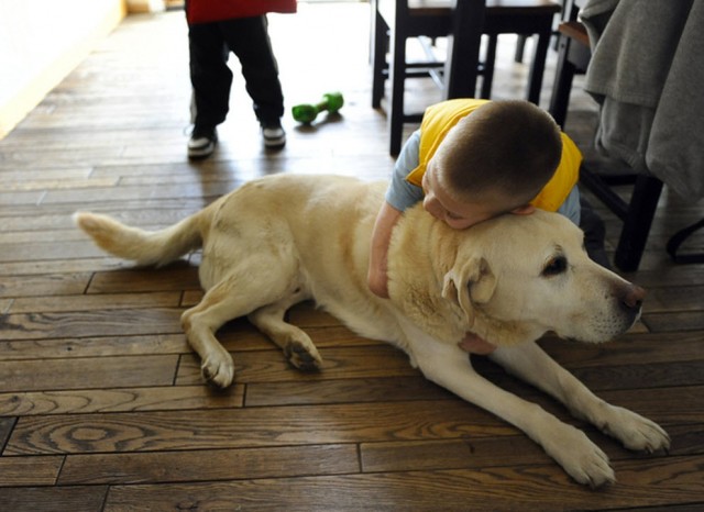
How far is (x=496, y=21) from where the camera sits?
2.67m

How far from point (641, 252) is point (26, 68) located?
3.99 m

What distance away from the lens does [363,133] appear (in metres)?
3.38

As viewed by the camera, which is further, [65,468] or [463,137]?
[65,468]

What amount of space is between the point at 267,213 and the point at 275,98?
149 centimetres

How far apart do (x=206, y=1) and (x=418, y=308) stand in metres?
1.99

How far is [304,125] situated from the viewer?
353 cm

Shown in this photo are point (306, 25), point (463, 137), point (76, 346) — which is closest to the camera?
point (463, 137)

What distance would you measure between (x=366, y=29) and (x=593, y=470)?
5080 mm

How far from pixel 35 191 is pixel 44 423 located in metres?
1.62

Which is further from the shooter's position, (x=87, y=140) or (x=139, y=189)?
(x=87, y=140)

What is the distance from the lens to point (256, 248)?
1.86 metres

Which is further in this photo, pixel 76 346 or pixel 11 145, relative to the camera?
pixel 11 145

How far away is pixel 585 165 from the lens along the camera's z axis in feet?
9.44

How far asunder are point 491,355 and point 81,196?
7.02ft

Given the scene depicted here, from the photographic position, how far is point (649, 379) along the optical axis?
1.65 metres

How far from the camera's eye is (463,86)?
8.83 ft

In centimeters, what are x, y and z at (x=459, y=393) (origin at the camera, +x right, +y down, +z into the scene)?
(30, 39, 156)

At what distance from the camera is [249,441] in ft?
4.95

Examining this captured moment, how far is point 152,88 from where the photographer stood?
415 centimetres

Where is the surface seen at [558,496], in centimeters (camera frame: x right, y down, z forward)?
(50, 58, 134)

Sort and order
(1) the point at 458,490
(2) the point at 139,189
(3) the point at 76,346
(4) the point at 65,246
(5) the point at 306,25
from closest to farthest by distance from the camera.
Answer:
1. (1) the point at 458,490
2. (3) the point at 76,346
3. (4) the point at 65,246
4. (2) the point at 139,189
5. (5) the point at 306,25

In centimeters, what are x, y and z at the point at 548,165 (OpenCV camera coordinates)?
(40, -19, 113)
